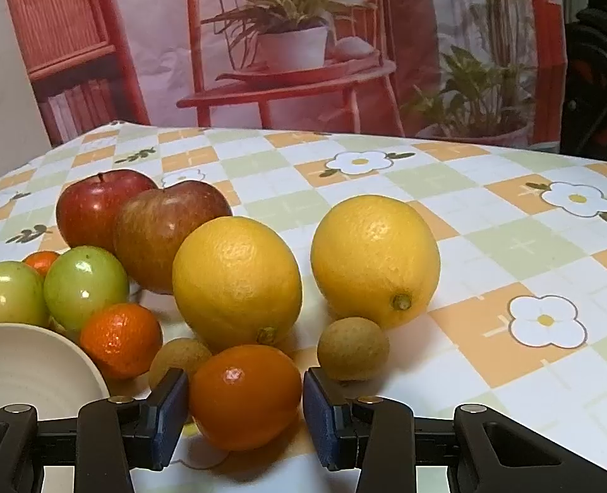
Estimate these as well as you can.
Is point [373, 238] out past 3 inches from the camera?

Yes.

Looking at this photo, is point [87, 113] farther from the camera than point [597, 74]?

No.

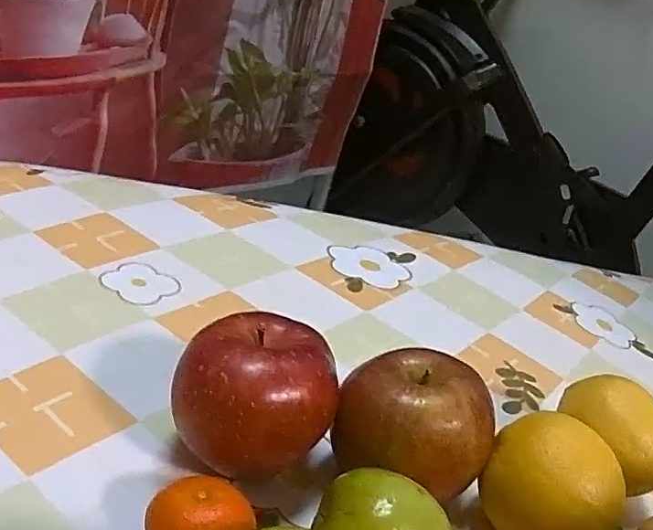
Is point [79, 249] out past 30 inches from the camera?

No.

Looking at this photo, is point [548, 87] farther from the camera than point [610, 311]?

Yes.

